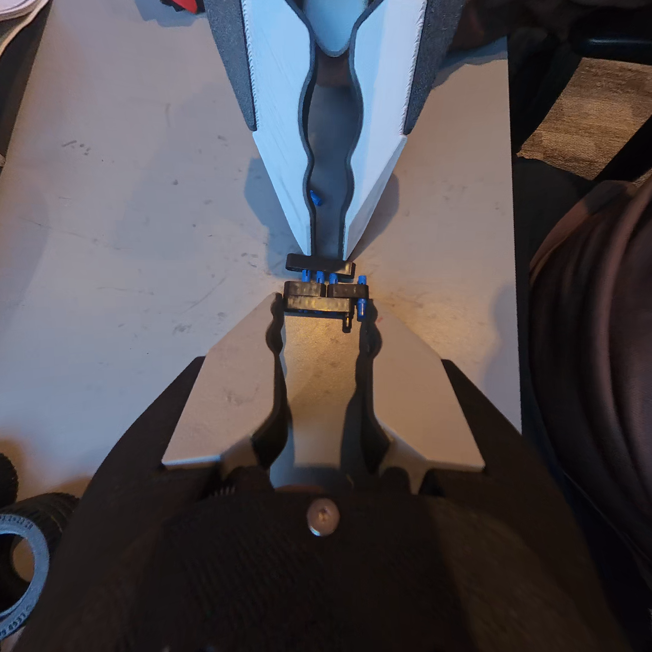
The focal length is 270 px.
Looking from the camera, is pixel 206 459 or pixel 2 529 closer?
pixel 206 459

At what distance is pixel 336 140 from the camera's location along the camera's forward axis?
0.181 meters

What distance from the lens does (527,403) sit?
0.230 metres

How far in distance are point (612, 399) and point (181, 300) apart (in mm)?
278

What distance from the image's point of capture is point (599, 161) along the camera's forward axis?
41.01 inches

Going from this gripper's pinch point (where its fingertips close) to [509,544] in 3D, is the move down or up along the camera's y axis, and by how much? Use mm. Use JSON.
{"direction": "down", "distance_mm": 53}

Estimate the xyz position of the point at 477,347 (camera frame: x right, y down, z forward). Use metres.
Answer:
(0.085, 0.012, 0.153)

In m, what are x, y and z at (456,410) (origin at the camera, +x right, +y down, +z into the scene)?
(0.036, 0.023, 0.075)

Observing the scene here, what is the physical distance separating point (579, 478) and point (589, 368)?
0.094 meters

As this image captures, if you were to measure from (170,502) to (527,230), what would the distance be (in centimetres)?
33.5

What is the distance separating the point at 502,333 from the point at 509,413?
1.70 inches

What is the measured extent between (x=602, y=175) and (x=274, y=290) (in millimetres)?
518

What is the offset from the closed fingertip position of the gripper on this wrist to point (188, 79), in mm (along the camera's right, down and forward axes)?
(-94, -154, 36)

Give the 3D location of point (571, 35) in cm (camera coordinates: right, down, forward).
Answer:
(20.4, -24.2, 22.8)

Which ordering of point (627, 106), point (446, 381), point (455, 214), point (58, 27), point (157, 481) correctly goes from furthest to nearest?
point (627, 106) > point (58, 27) > point (455, 214) > point (446, 381) > point (157, 481)

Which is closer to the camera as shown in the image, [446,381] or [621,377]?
[446,381]

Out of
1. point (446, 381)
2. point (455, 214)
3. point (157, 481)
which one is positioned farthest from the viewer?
point (455, 214)

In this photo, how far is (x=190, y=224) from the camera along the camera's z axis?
0.163 meters

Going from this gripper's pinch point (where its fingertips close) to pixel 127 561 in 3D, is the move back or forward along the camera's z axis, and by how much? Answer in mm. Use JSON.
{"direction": "back", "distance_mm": 108}

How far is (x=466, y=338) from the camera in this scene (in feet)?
0.504

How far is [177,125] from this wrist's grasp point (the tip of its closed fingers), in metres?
0.154

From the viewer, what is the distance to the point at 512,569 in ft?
0.144

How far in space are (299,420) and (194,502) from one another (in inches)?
3.40

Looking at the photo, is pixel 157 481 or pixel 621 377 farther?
pixel 621 377

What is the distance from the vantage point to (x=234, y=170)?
0.173m

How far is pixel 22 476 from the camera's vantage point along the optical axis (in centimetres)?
12.8

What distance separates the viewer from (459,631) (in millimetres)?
38
